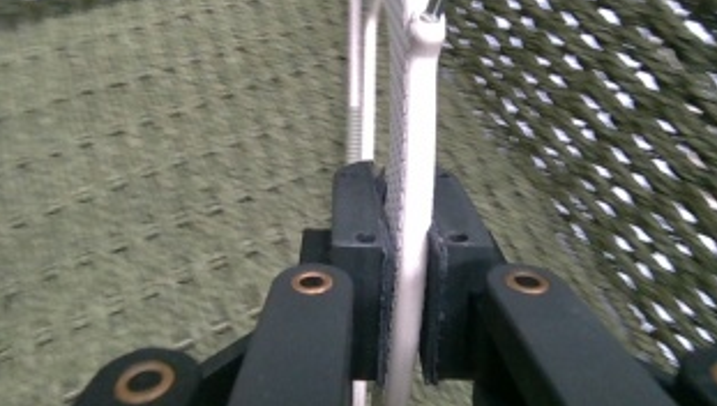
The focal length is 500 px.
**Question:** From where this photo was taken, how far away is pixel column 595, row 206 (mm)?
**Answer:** 203 mm.

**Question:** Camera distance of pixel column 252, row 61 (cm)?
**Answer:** 24.0 cm.

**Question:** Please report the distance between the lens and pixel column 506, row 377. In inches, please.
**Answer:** 2.9 in.

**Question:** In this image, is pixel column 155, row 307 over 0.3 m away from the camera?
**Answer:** Nope.

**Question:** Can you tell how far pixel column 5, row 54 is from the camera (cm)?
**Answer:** 21.9 cm.

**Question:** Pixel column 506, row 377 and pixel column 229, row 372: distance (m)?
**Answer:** 0.039 m.

